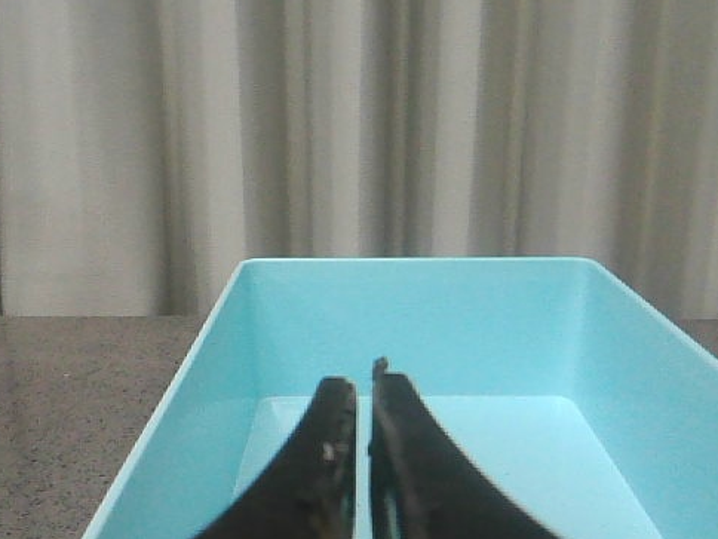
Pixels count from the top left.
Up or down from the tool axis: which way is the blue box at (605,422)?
Down.
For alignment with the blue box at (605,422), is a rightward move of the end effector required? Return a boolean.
True
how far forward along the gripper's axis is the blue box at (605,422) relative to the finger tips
Approximately 28.0 cm.
